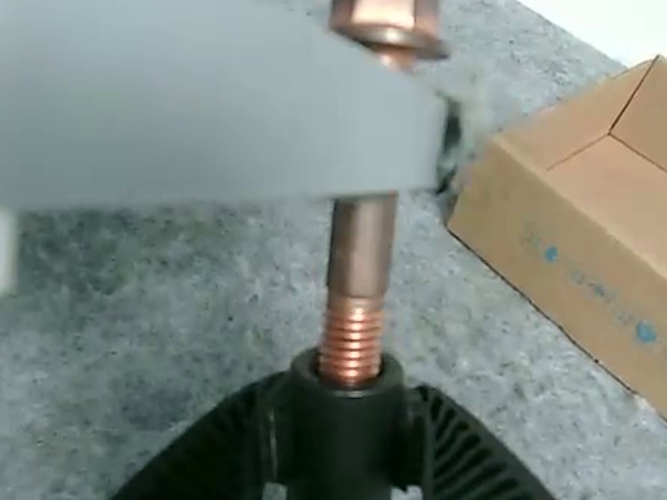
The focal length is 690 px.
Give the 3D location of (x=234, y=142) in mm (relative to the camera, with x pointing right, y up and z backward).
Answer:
(-9, 10, -65)

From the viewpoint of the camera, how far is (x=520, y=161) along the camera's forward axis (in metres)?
0.25

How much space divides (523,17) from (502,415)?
317 millimetres

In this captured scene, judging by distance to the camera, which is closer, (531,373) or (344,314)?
(344,314)

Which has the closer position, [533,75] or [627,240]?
[627,240]

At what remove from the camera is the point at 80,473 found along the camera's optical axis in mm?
194

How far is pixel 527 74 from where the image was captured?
408 mm

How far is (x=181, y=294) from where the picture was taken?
0.794 feet

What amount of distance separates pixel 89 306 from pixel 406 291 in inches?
4.40

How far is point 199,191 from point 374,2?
0.160 ft

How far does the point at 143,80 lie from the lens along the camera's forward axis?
0.06 m

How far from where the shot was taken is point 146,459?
0.655ft

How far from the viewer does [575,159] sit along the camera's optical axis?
0.35m

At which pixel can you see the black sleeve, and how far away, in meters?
(337, 483), 0.113 meters

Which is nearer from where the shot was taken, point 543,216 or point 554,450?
point 554,450

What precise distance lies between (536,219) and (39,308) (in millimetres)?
175

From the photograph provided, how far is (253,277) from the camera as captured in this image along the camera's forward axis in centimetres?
25.3

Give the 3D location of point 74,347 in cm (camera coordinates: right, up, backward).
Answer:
(-8.0, -3.0, -22.0)
